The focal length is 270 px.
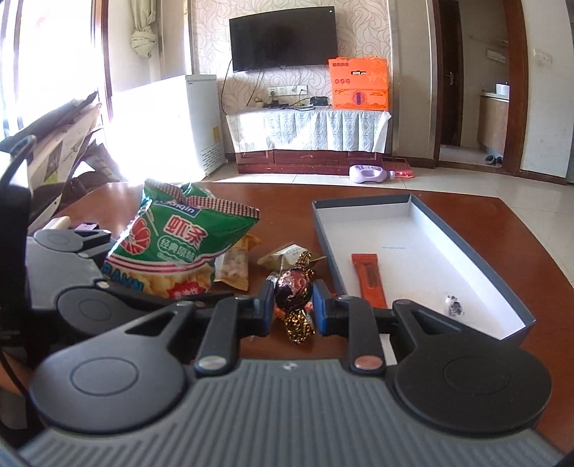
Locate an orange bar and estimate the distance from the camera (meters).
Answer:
(370, 278), 0.282 meters

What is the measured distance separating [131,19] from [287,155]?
2.261 metres

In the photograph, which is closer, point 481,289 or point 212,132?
point 481,289

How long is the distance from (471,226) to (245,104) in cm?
233.6

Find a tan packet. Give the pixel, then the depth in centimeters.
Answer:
[287, 253], 31.2 centimeters

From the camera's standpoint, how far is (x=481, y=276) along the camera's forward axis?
0.245m

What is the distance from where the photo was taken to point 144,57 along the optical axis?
213.1 cm

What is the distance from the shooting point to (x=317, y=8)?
167.2cm

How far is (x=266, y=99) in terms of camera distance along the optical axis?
224.5cm

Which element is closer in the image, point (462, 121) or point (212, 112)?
point (212, 112)

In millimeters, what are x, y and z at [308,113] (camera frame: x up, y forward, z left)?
(782, 1811, -119)

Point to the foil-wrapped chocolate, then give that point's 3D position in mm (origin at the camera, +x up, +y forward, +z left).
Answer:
(292, 287), at (-31, 125, 0)

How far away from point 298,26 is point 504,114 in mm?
2348

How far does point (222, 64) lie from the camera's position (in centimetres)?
215.8

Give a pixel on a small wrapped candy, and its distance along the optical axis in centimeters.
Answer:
(453,304), 22.8 centimeters

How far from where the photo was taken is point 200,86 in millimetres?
1872

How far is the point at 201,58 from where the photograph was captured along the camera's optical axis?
2156mm

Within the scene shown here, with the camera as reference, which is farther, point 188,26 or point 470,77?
point 470,77

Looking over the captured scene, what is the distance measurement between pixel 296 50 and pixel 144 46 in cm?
157.6

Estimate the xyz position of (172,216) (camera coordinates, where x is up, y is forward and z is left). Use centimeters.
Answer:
(0.4, 17.5, 8.4)

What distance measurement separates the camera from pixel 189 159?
197.4 cm

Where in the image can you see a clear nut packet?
(235,268)
